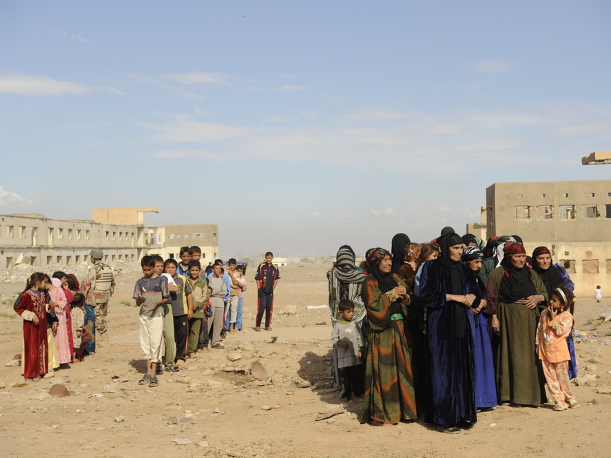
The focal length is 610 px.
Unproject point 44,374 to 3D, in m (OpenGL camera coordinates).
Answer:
(-3.75, -2.09, -8.67)

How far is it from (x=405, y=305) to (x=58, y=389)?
4.75m

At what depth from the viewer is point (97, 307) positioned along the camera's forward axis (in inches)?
402

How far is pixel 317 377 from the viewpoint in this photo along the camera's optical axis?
845 cm

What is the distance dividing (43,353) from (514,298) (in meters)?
6.50

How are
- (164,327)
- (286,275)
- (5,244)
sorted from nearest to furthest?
(164,327) < (5,244) < (286,275)

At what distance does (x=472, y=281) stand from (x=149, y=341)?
454 centimetres

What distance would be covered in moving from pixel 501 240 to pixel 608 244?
16.8 meters

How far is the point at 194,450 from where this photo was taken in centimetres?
543

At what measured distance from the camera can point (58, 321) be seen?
29.7 feet

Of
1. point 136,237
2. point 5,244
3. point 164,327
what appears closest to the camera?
point 164,327

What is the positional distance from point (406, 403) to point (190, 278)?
16.1 feet

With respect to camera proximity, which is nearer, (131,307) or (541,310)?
(541,310)

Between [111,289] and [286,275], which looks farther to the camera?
[286,275]

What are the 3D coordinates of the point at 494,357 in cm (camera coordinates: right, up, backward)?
(195, -132, -625)

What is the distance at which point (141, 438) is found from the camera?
19.3 ft

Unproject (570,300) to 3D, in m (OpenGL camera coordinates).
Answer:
(2.61, -0.71, -5.99)

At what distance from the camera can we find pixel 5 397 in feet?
25.2

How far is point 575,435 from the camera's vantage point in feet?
17.1

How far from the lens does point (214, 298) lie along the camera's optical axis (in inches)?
415

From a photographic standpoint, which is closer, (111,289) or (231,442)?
(231,442)

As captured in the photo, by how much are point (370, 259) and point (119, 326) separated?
1106 centimetres

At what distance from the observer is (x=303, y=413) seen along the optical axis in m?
6.56
